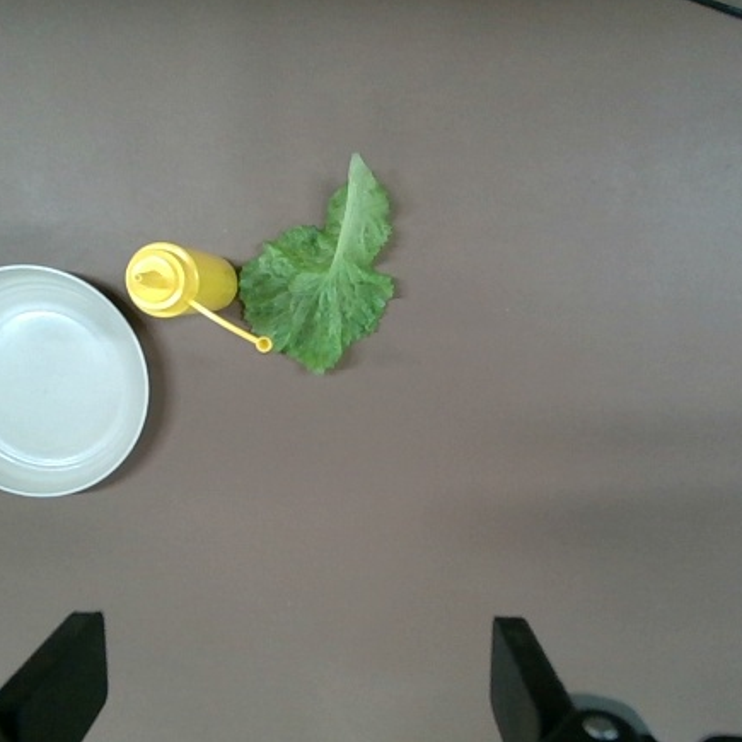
What is the current distance between the fingertips and the lettuce leaf?
A) 268 mm B) 405 mm C) 612 mm D) 178 mm
B) 405 mm

